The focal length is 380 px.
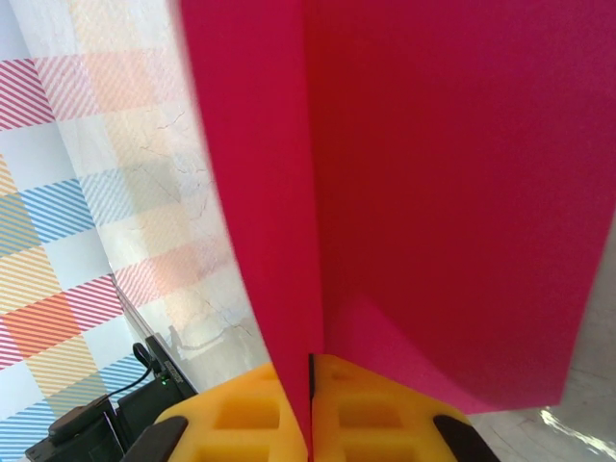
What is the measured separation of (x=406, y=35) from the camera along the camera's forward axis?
0.228 ft

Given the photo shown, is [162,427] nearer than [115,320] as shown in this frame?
Yes

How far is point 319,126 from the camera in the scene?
94 millimetres

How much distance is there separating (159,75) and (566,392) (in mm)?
186

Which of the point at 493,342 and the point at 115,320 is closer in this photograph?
the point at 493,342

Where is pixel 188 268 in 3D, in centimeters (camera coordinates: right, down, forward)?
(-7.6, 2.3, 24.8)

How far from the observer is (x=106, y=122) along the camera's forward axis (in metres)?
0.287

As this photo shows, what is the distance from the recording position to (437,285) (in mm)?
86

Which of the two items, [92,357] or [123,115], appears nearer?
[123,115]

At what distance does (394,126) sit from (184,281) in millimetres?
225

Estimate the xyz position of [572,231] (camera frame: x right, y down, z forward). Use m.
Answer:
(0.044, 0.000, 0.061)

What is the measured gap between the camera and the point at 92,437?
1.184 ft

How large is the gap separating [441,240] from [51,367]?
2.464ft

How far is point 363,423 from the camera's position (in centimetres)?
7.2

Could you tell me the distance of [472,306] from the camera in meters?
0.081

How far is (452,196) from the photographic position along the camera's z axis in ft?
0.245

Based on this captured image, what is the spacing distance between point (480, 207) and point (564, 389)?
0.039 m
